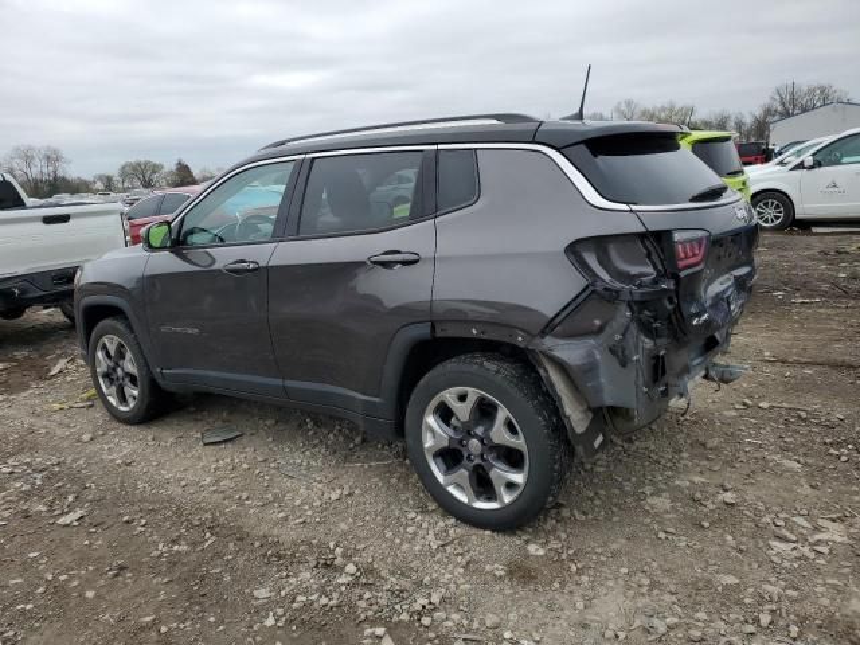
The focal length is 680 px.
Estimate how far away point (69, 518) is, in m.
3.539
